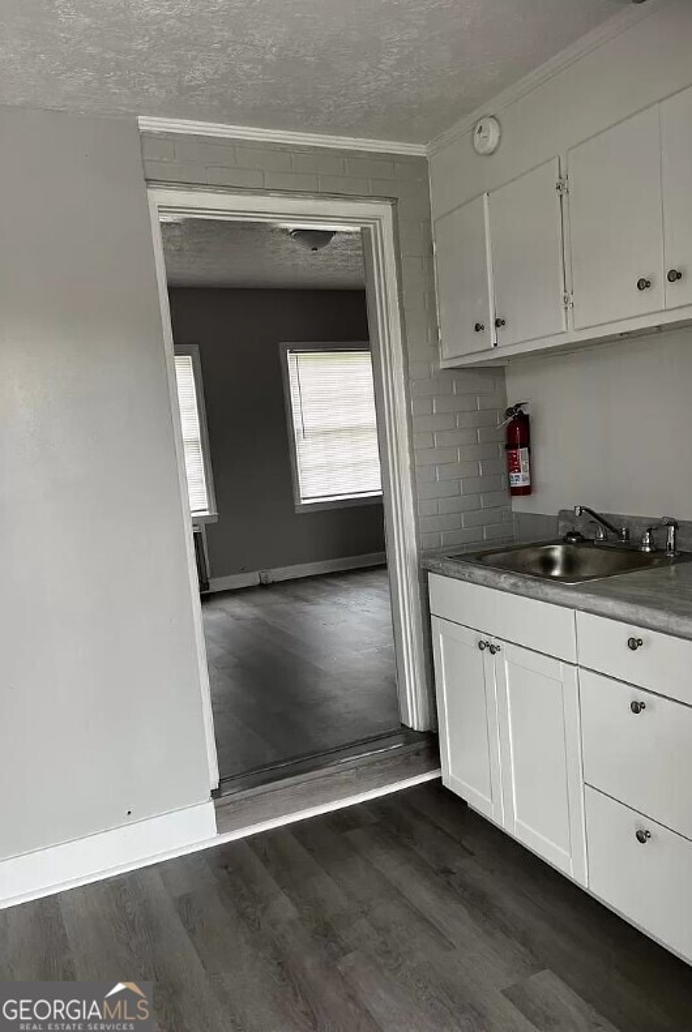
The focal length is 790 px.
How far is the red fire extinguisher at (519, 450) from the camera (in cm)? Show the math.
Edges: (516, 404), (519, 496)
Physical size ~ 37.5 cm
Size in pixels = sqrt((519 - 516)**2 + (496 - 404)**2) = 92 px
Depth = focal length * physical size / size in pixels = 790 * 37.5 / 92 = 322.0 cm
